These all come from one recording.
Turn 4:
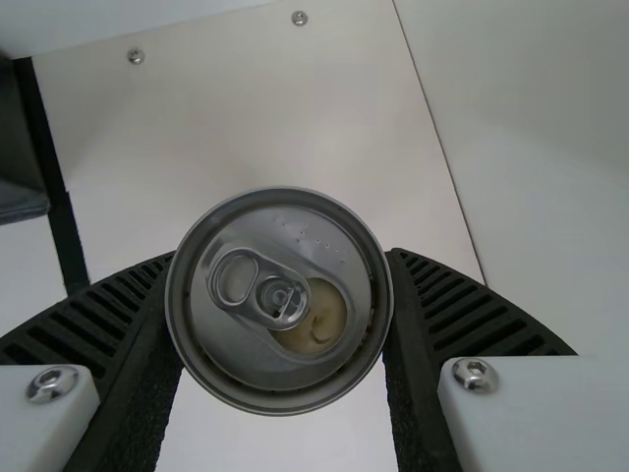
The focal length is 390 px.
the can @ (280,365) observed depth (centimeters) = 9.2
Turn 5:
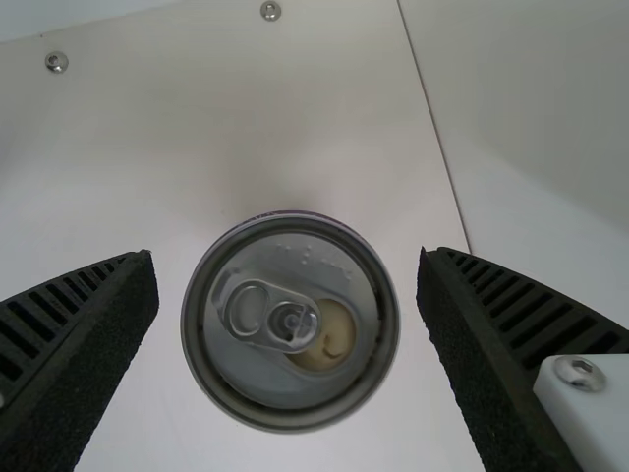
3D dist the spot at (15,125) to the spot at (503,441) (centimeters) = 29.5
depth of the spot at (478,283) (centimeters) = 9.5
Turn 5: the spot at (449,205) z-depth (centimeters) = 25.1
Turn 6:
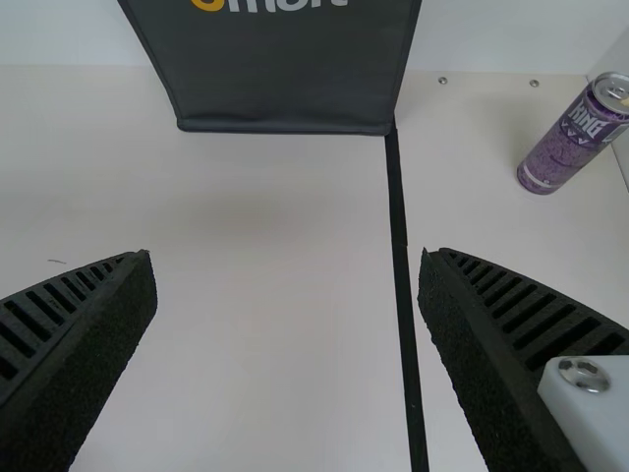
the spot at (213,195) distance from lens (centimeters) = 49.7
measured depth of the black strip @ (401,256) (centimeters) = 46.5
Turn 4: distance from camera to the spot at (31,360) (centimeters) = 7.3
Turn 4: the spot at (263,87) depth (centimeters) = 31.7
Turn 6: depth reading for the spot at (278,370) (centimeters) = 41.0
